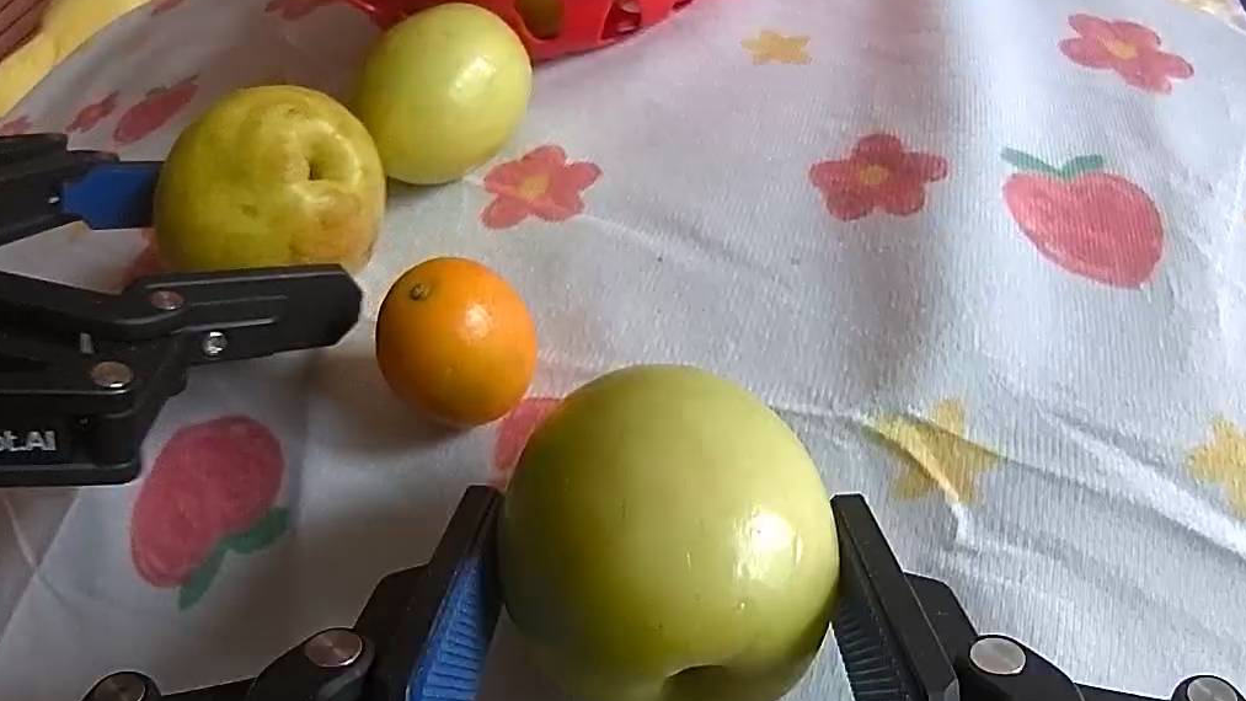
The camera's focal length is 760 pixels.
> Imagine showing someone this image flipped left-to-right; which object would they see farther left, the green apple near column 666, row 535 or the small orange near column 453, row 330?
(A) the green apple (B) the small orange
A
> To pass between the green apple near column 666, row 535 and the small orange near column 453, row 330 without going around either, which side of the green apple near column 666, row 535 should the fingers skim past, left or right?
(A) left (B) right
A
